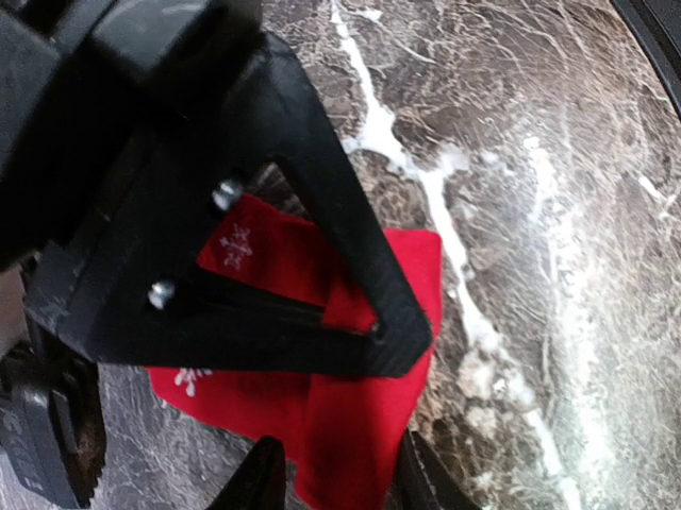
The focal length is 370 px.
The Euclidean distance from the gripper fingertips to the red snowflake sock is 0.009m.
